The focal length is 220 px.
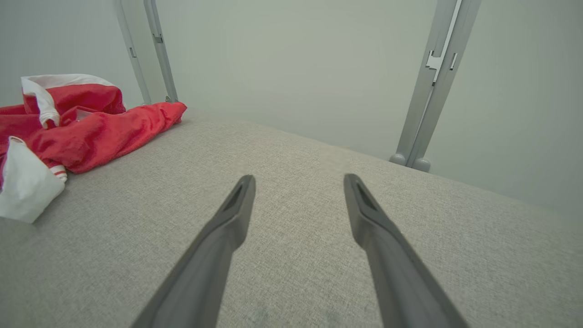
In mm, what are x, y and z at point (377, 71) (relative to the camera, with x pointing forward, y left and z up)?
(538, -207, 221)

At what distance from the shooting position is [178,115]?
1.379 feet

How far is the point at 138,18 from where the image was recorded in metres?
0.800

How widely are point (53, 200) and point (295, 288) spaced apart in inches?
11.64

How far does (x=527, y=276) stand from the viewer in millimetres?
174

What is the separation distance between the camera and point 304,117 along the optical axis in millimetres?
700

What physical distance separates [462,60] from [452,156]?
0.708 ft

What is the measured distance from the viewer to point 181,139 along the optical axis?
37.5 cm

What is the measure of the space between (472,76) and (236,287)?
57.2cm

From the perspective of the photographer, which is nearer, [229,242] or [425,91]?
[229,242]

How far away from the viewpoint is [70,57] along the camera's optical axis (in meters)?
0.676

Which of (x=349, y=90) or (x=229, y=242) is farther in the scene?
(x=349, y=90)

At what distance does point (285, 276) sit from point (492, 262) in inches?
6.92

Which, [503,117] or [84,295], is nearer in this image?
[84,295]

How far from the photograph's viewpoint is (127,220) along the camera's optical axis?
222 mm

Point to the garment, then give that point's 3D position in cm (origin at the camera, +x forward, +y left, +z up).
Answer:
[86,127], at (29.2, 27.5, 4.7)

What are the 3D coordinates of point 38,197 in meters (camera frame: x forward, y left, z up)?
(0.219, 0.260, -0.035)

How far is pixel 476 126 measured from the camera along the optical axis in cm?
48.7
